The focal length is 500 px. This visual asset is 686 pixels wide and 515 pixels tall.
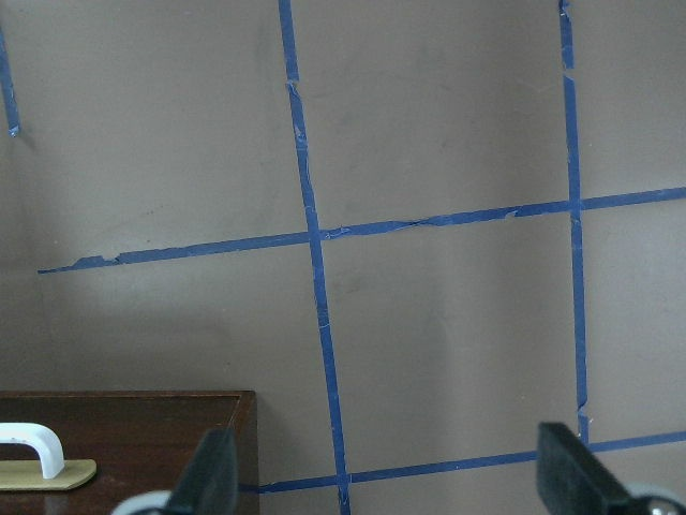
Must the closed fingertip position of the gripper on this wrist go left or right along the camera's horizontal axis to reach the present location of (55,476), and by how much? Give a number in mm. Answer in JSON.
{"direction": "left", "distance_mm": 195}

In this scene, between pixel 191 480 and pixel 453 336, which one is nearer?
pixel 191 480

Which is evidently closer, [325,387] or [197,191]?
[197,191]

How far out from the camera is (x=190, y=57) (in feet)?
1.370

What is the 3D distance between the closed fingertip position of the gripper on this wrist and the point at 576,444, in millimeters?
58

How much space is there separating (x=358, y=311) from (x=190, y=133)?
216 mm

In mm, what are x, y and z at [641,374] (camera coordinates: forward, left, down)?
(473, -280, 116)

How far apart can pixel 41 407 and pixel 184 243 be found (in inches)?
7.42

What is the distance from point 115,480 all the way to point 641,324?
45.9 centimetres

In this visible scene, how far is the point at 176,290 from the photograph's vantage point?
1.470ft

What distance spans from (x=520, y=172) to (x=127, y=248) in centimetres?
35.6

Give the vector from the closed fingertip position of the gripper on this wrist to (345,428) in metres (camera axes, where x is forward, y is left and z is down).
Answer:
(0.313, 0.014, 0.106)

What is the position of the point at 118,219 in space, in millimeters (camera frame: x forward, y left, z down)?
(437, 204, -31)

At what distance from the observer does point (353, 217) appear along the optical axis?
1.451 ft

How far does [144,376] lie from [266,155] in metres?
0.233

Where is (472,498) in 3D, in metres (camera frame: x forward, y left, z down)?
(0.488, -0.121, 0.241)

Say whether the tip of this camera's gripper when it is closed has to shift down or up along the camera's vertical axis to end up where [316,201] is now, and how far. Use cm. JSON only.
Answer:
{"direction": "up", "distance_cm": 10.7}

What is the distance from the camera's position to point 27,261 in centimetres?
44.0

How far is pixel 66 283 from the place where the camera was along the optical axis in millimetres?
444

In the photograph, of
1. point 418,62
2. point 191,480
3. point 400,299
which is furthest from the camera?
point 400,299

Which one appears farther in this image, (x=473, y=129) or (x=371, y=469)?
(x=371, y=469)

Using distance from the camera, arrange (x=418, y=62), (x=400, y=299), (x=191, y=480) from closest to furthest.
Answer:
(x=191, y=480), (x=418, y=62), (x=400, y=299)

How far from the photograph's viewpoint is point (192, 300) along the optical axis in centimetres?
45.0

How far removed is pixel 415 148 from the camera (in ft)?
1.426

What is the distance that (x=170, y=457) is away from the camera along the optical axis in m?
0.347

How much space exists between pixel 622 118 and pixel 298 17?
29.5 cm

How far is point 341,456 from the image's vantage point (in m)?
0.477
